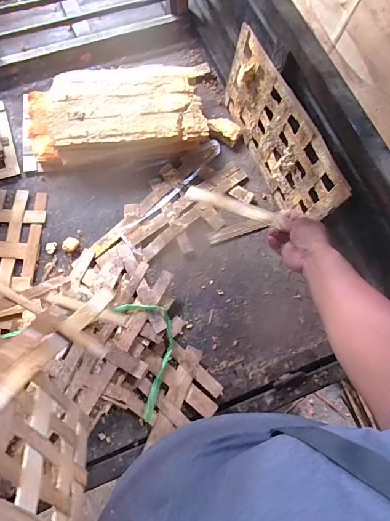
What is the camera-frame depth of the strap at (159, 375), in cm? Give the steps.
Opposite edges: (119, 305), (149, 424)
Actual span across the line of sight: about 25.5 cm
Apparent span = sqrt((149 - 119)^2 + (424 - 305)^2) = 123 px
Focal length: about 350 px
Depth = focal length * actual span / apparent span = 350 * 25.5 / 123 = 72.6 cm
